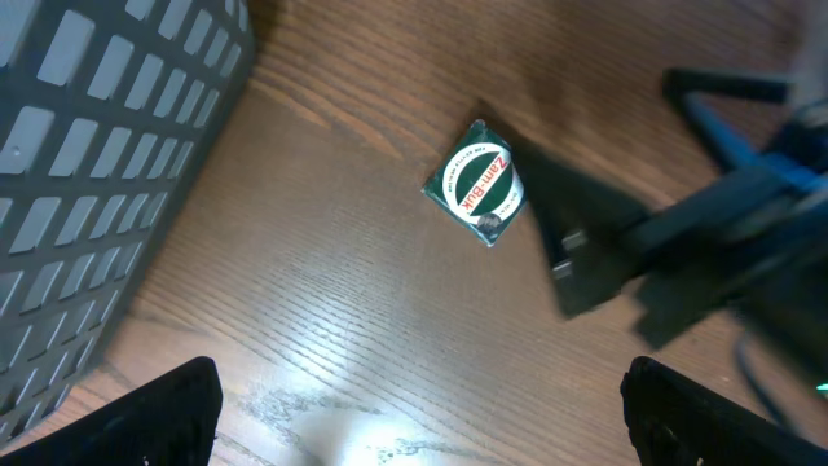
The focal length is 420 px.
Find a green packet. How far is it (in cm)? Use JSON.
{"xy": [475, 187], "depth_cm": 28.9}
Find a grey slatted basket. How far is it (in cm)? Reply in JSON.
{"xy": [124, 70], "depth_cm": 17.7}
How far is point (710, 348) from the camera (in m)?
0.315
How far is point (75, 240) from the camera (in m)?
0.203
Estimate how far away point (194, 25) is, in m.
0.208
